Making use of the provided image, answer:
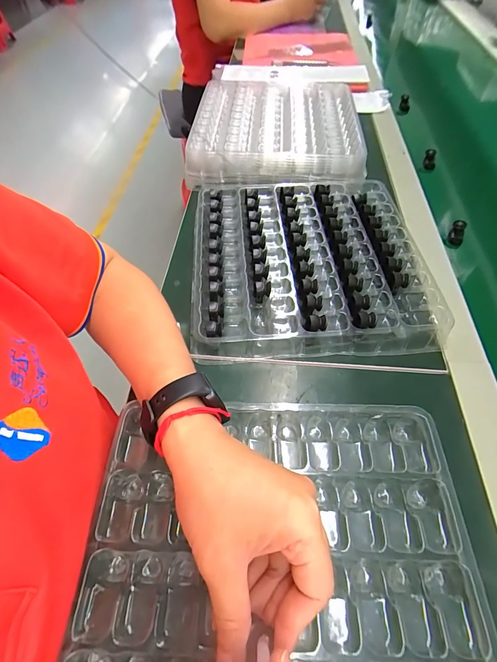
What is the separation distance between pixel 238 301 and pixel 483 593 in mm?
284

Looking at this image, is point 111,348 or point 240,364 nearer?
point 111,348

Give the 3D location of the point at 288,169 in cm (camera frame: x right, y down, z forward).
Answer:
(5.6, -22.8, 45.6)

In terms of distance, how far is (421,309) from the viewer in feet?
1.085

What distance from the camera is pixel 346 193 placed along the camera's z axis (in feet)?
1.420

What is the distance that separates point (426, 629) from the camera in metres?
0.197

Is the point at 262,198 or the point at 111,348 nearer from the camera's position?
the point at 111,348

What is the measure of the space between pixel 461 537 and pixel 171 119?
1.598 metres

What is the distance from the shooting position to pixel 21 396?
6.68 inches

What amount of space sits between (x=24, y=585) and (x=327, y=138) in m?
0.559

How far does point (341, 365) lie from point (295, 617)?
0.660 ft

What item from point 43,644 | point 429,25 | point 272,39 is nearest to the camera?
point 43,644

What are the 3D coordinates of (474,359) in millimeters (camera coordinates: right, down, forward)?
(225, 28, 323)

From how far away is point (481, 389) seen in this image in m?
0.319

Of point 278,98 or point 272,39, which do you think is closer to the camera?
point 278,98

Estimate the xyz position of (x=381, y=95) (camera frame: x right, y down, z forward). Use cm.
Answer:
(26.4, -46.8, 64.4)

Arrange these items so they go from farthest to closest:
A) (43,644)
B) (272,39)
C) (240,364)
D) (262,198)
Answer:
(272,39) > (262,198) > (240,364) > (43,644)

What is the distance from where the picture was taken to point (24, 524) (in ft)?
0.515

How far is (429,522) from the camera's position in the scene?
9.03 inches

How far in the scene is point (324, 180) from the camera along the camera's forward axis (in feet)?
1.512

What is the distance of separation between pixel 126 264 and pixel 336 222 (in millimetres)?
253

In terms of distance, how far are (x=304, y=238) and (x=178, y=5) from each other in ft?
3.236

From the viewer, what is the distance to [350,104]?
544 mm
